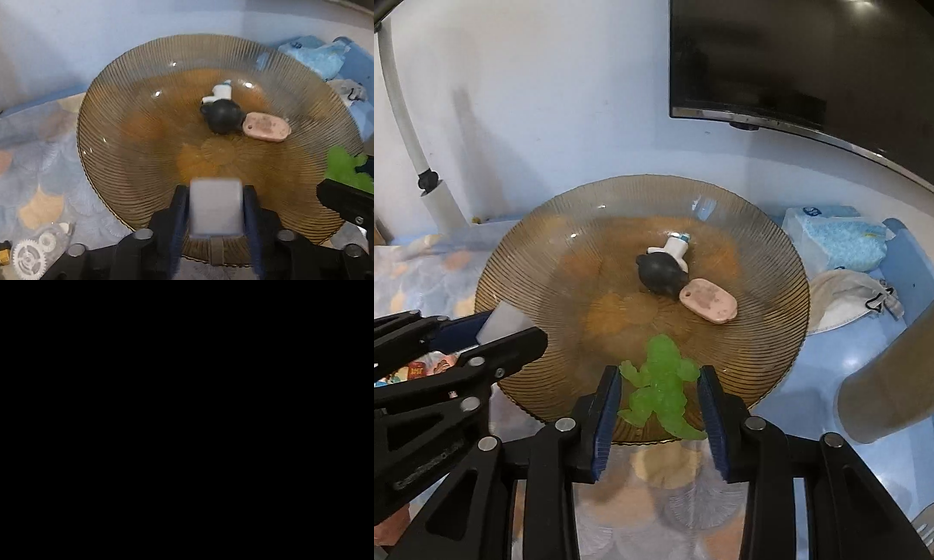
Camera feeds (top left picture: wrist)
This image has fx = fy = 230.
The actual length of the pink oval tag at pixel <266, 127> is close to six centimetres.
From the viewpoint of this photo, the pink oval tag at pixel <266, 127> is twenty-six centimetres away.
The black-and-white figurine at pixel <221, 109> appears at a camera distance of twenty-five centimetres.
